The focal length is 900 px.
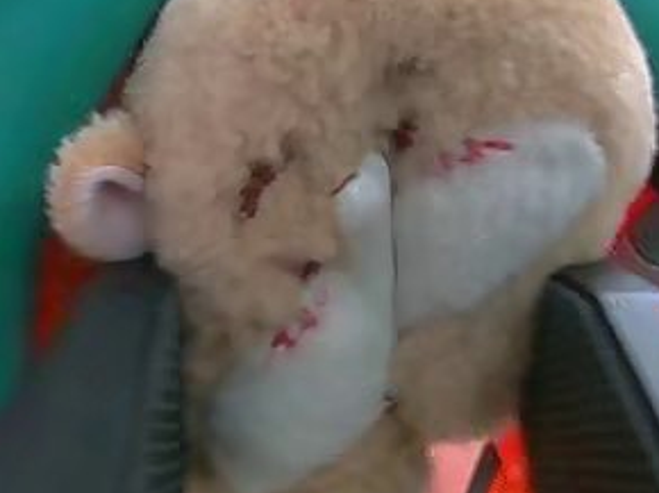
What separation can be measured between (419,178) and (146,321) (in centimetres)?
2.8

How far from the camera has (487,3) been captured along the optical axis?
0.265 feet

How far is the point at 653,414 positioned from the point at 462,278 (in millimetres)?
23

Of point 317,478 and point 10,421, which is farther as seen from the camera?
point 317,478

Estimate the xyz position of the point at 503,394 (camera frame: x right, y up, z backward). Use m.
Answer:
(0.017, -0.015, -0.091)

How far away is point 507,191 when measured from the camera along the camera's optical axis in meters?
0.083

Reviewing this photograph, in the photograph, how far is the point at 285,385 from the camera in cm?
8.6

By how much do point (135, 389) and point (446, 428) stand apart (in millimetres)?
37

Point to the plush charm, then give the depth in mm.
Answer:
(389,112), 83 mm

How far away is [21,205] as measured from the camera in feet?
0.302

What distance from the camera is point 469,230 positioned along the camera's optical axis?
0.275ft

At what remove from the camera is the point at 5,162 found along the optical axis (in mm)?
90

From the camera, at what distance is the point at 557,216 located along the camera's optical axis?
0.084m

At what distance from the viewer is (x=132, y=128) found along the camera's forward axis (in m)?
0.085

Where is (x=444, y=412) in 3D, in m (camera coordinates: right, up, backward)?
(0.012, -0.017, -0.092)

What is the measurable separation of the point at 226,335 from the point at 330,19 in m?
0.031
